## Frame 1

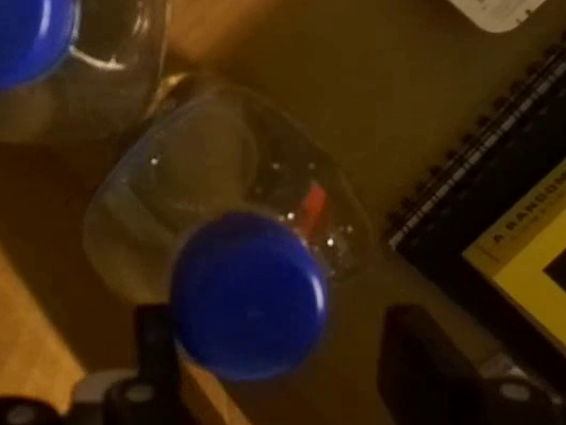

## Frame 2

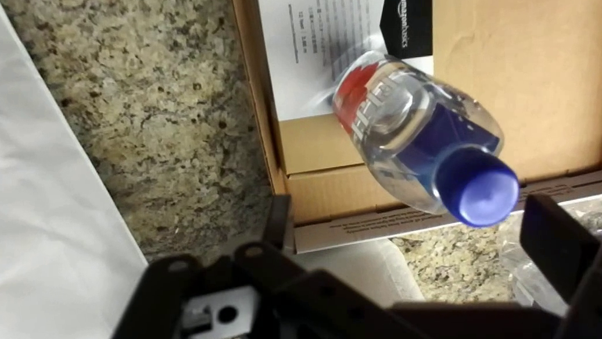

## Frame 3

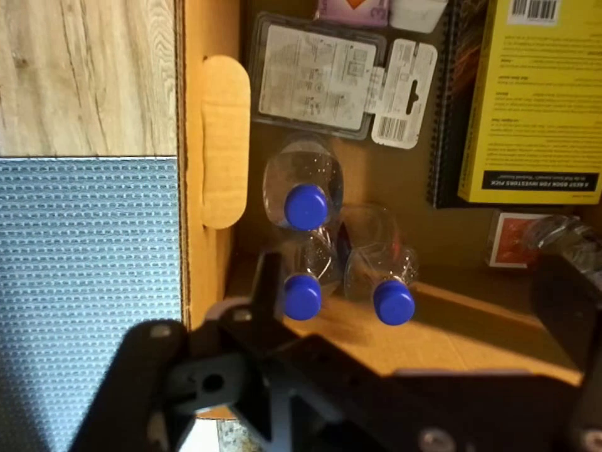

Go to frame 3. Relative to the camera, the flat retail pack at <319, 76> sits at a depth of 0.437 m.
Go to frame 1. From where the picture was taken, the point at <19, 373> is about 0.154 m away.
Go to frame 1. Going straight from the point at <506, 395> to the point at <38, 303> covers 0.113 m.
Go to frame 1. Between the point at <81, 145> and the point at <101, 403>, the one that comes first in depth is the point at <101, 403>.
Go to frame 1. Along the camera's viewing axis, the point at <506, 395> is 0.133 m out.
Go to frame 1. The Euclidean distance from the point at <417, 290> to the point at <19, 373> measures 0.214 m.
